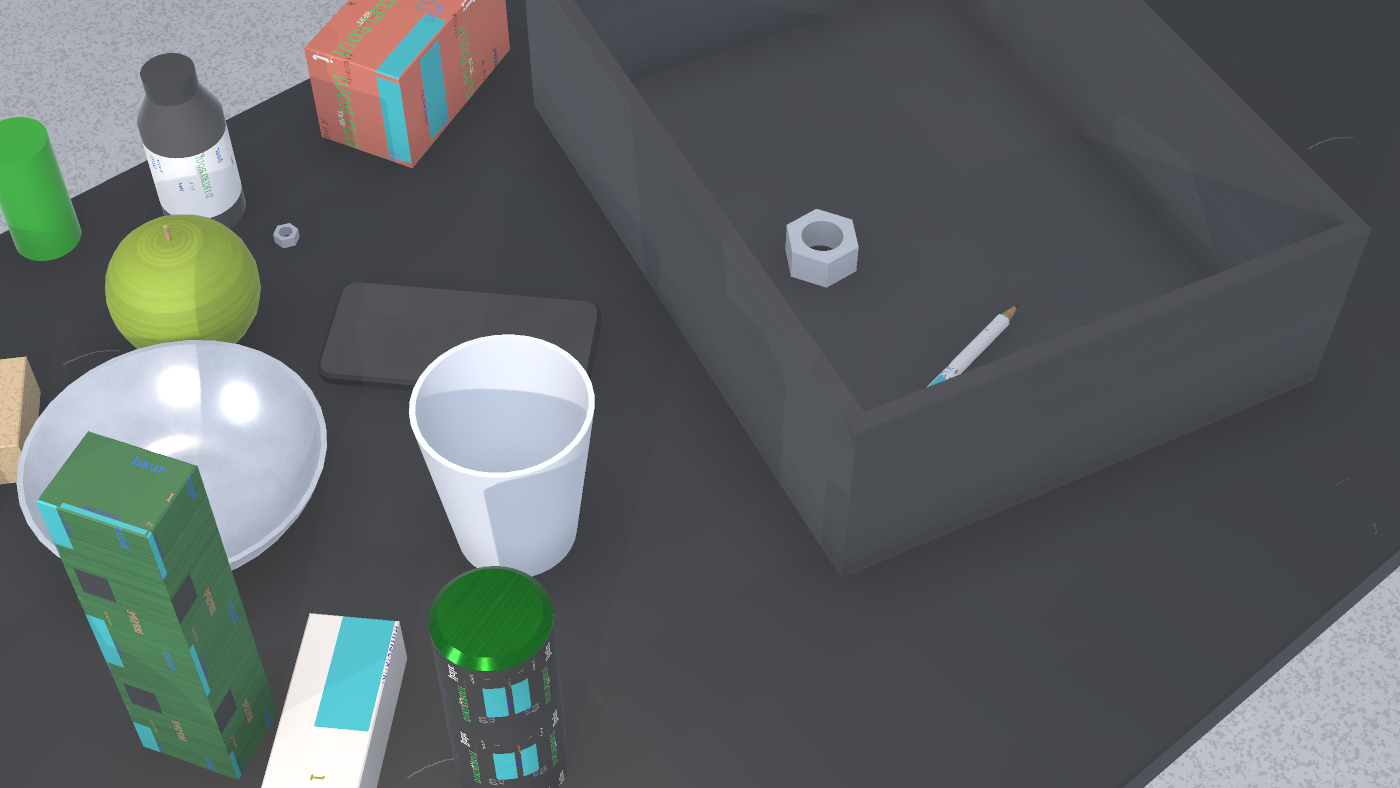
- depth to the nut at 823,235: 113.1 cm
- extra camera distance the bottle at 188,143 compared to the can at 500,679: 27.8 cm
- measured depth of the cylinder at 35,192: 109.3 cm
